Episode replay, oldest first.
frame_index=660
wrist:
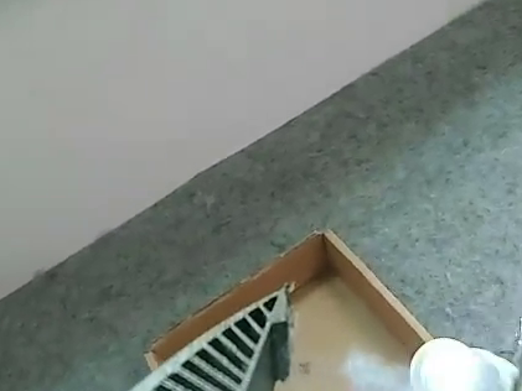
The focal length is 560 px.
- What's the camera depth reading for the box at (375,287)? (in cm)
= 35
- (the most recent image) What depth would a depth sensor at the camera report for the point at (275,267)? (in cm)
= 39
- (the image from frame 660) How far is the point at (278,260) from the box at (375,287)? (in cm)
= 7
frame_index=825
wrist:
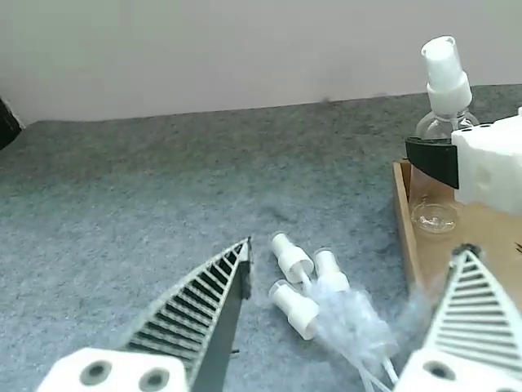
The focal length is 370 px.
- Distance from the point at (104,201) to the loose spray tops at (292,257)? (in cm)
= 23
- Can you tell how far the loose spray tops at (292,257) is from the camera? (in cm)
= 27
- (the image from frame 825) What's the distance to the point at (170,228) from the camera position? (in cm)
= 34
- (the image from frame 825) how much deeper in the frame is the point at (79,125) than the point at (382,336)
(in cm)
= 30
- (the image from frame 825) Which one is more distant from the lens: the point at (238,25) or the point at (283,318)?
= point at (238,25)
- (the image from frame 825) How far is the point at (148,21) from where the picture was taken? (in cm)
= 41
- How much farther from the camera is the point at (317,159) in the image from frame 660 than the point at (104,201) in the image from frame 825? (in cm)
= 11
